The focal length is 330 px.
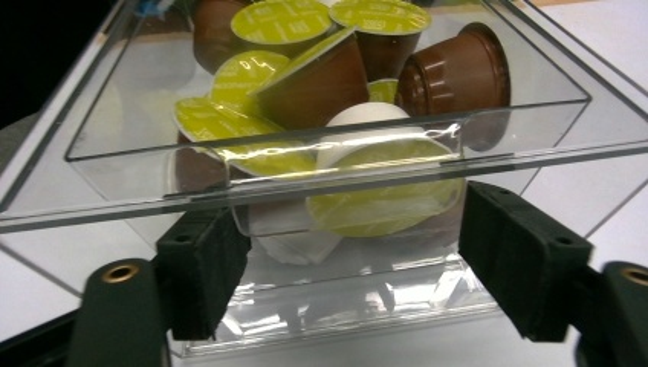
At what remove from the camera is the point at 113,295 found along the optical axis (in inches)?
2.40

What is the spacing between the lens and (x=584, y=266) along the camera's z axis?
7.0cm

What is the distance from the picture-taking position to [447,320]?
0.204 metres

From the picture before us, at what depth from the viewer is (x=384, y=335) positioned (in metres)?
0.188

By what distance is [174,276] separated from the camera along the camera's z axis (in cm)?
7.2
